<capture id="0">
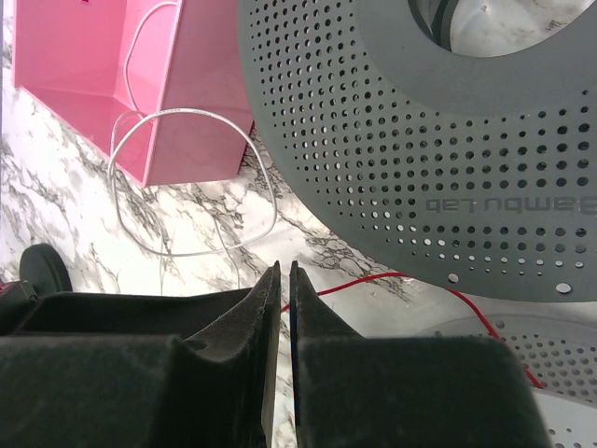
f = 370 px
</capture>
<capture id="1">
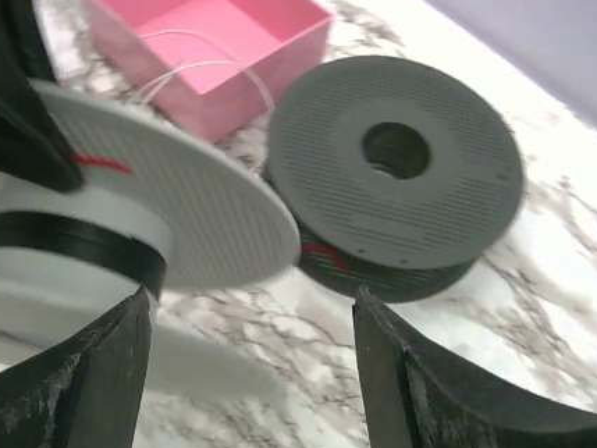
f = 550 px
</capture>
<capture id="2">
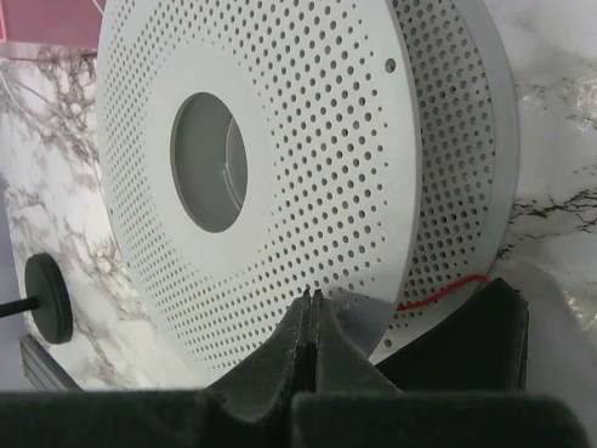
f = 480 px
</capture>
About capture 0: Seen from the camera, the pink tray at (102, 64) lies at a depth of 29.9 centimetres.
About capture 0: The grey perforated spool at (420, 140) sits 11.8 centimetres from the camera.
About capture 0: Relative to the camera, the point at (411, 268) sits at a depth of 12.7 centimetres.
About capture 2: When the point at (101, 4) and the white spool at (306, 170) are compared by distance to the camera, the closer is the white spool at (306, 170).
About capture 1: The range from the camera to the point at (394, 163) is 47.6 centimetres.
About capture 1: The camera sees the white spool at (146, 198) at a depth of 21.9 centimetres.
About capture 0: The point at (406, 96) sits 11.9 centimetres from the camera.
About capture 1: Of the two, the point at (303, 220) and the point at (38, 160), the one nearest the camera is the point at (38, 160).
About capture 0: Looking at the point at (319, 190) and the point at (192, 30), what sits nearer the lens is the point at (319, 190).
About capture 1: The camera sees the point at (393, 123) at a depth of 43.6 centimetres.
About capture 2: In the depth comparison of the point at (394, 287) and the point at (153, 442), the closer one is the point at (153, 442).
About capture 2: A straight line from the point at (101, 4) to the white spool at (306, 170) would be 29.3 centimetres long.
